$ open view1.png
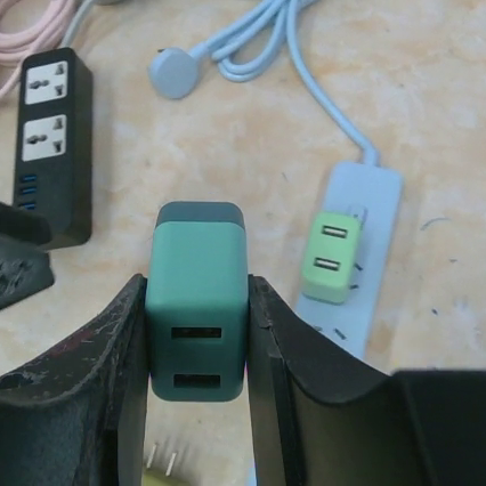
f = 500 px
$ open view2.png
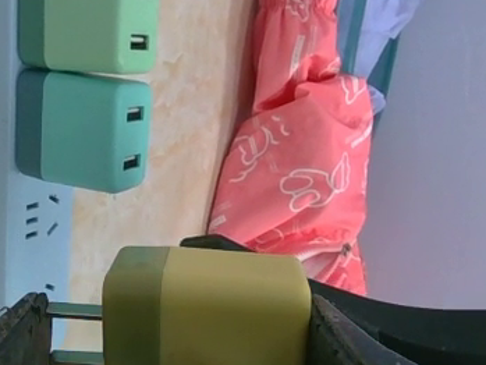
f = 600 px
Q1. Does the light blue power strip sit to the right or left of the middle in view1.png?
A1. Right

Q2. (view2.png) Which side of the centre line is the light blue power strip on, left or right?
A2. Left

